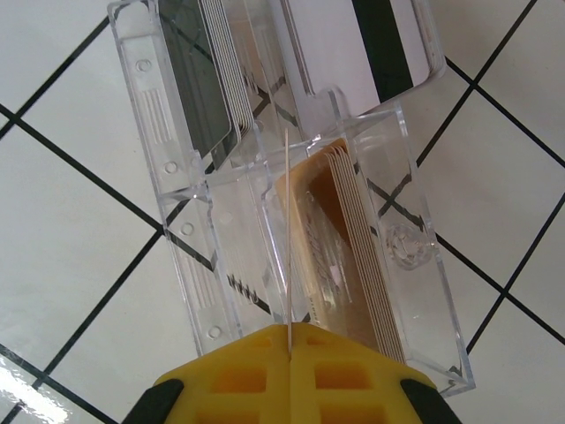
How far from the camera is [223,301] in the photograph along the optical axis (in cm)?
20.1

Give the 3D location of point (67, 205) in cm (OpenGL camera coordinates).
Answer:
(-11.9, 0.6, -19.2)

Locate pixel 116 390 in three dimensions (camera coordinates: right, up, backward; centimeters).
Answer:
(-9.2, -9.7, -19.1)

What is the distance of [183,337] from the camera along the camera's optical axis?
19.8 cm

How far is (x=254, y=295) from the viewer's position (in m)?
0.203

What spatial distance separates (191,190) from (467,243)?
0.588ft

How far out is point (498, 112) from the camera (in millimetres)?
236

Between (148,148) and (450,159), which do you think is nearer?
(148,148)

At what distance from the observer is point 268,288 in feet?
0.670

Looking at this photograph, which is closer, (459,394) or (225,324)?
(225,324)

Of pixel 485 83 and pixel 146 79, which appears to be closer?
pixel 146 79

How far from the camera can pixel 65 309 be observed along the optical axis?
18.9 centimetres

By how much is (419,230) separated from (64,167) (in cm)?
21.4

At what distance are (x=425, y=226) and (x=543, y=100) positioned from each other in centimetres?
12.8

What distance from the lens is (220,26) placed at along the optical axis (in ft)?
0.426

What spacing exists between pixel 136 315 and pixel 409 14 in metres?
0.190

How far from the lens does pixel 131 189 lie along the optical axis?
0.649ft

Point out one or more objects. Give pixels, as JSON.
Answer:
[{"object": "thin credit card", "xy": [288, 221]}, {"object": "clear tray", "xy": [185, 230]}]
